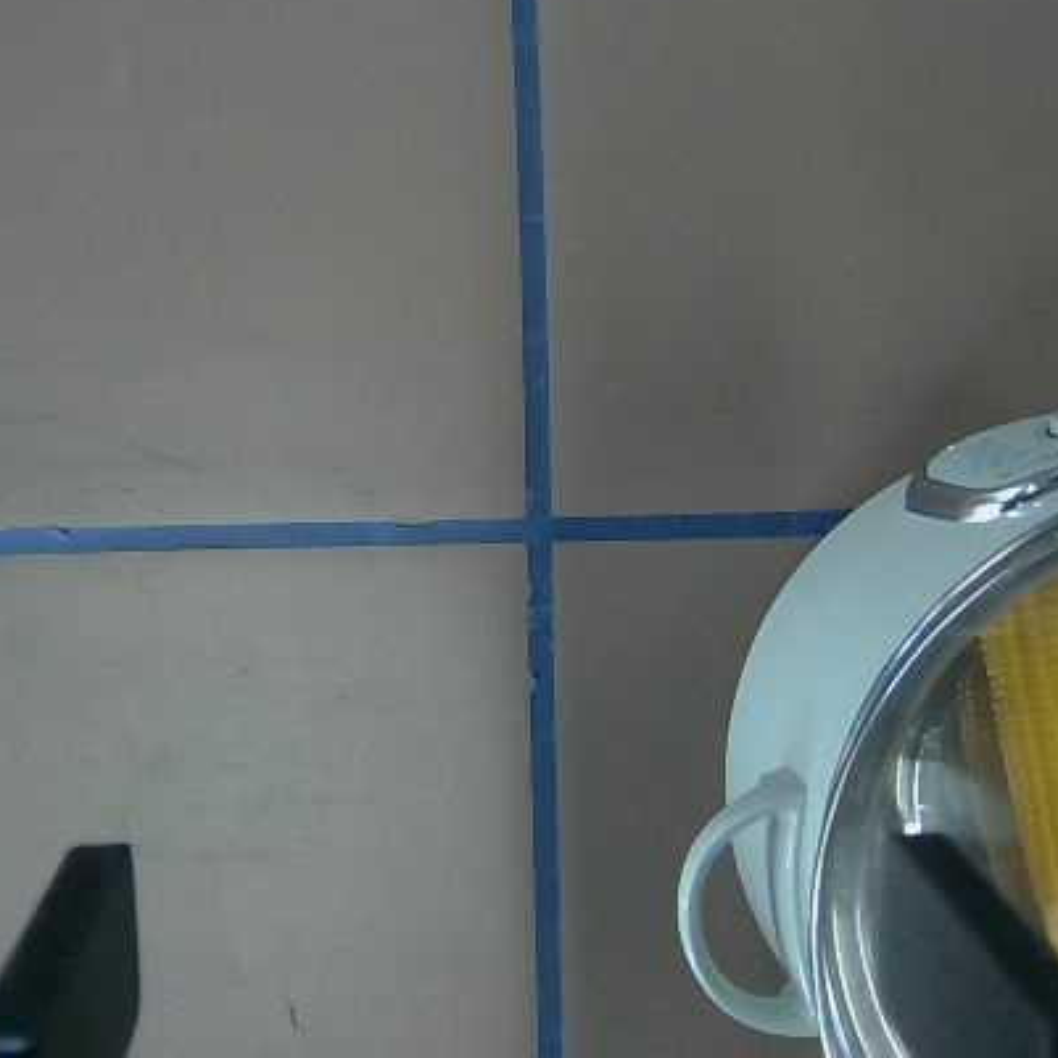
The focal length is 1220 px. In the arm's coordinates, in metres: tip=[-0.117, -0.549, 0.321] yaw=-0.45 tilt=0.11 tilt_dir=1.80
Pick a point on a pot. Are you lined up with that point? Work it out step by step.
Pot: pixel (792, 689)
Where the gripper would land: (490, 555)
Gap right in the picture ≈ 0.094 m
Gap up in the picture ≈ -0.030 m
Picture right, in the arm's axes = (cos(yaw), sin(yaw)) = (cos(-0.45), sin(-0.45)) = (0.900, -0.435)
Picture up, in the arm's axes = (-sin(yaw), cos(yaw)) = (0.435, 0.900)
Move = gap right × picture right + gap up × picture up = 0.094 × (0.900, -0.435) + (-0.030) × (0.435, 0.900) = (0.072, -0.068) m
New position = tip + move = (-0.117, -0.549) + (0.072, -0.068) = (-0.045, -0.617) m
Length of the move = √(0.072² + (-0.068)²) = 0.099 m
Lined up (within 0.02 m)? 0.099 ≥ 0.02, so no
